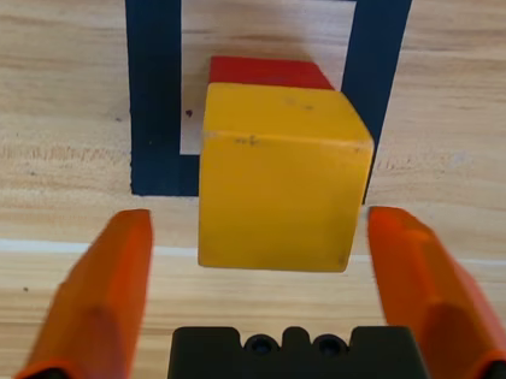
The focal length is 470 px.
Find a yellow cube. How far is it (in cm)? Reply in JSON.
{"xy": [286, 150], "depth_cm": 11.0}
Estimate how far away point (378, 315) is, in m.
0.243
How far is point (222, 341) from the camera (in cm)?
8.0
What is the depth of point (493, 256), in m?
0.226
